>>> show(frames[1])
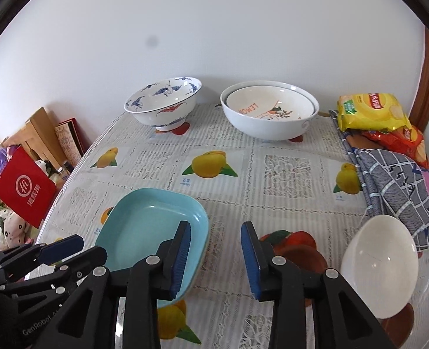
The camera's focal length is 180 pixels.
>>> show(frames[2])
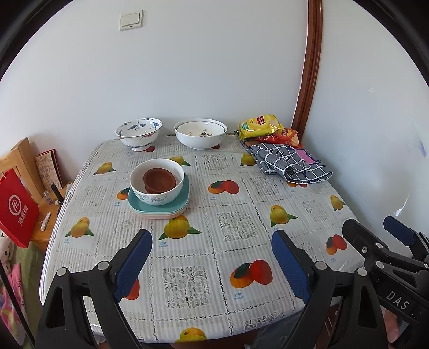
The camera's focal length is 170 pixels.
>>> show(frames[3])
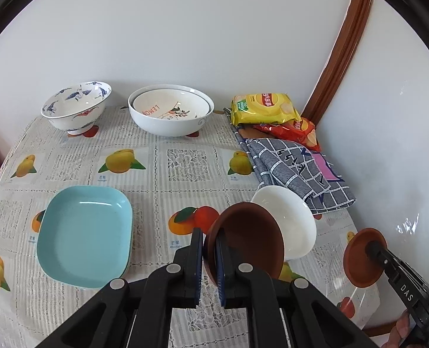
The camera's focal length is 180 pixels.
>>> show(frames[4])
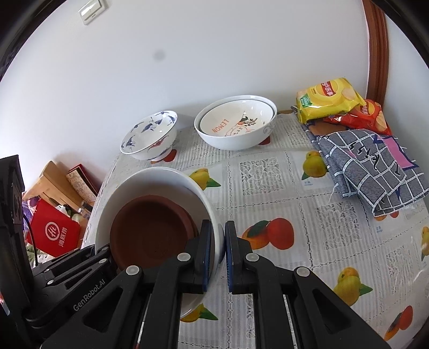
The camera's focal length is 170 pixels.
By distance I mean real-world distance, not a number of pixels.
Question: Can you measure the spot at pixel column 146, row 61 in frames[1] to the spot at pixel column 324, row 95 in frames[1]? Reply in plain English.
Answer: About 0.488 m.

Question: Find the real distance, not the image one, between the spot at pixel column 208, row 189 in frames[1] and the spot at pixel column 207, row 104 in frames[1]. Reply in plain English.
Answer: Roughly 0.278 m in a straight line.

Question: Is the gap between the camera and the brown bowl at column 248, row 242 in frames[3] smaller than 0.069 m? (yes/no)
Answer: No

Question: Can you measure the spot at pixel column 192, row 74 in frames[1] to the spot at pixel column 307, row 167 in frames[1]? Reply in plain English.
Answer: ~0.359 m

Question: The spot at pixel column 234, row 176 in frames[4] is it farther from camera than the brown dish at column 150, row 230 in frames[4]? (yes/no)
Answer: Yes

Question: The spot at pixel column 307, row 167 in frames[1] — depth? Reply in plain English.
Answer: Maybe 0.271 m.

